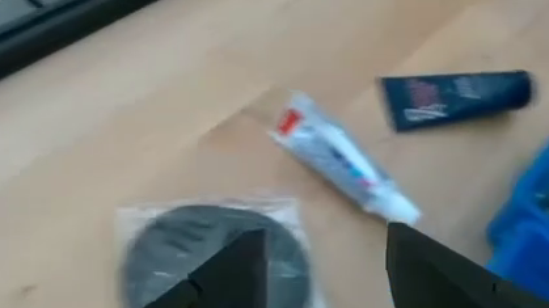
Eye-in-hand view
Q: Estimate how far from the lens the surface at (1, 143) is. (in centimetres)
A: The surface at (1, 143) sits about 25.3 centimetres away.
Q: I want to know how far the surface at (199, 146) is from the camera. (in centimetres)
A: The surface at (199, 146) sits about 26.8 centimetres away.
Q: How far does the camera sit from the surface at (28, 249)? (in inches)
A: Estimated at 8.8 inches.
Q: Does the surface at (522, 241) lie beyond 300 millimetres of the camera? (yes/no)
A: no
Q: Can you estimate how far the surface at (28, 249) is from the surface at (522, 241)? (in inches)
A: Around 9.9 inches, point to point.
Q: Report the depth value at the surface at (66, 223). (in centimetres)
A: Around 23.3 centimetres.
